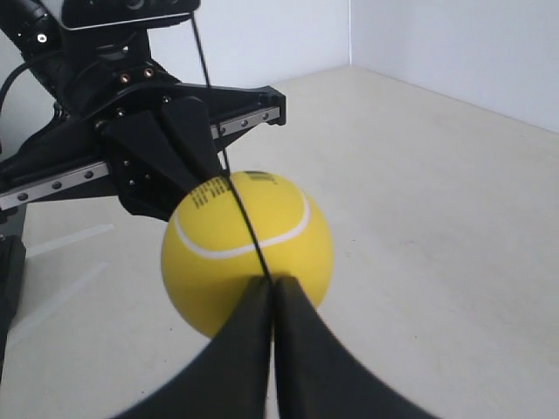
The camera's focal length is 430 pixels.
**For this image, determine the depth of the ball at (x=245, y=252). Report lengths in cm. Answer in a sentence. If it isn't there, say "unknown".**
The distance from the camera to the ball at (x=245, y=252) comes out to 11.2 cm.

